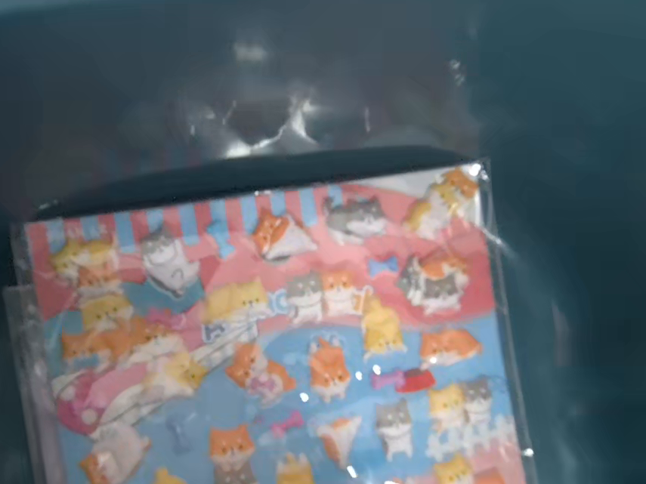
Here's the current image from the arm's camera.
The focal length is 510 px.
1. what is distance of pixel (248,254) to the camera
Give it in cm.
11.0
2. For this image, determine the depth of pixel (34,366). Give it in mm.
96
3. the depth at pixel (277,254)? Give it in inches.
4.5
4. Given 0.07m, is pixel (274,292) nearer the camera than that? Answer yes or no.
No
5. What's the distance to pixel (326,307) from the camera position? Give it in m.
0.115
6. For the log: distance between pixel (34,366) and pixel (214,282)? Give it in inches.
1.6
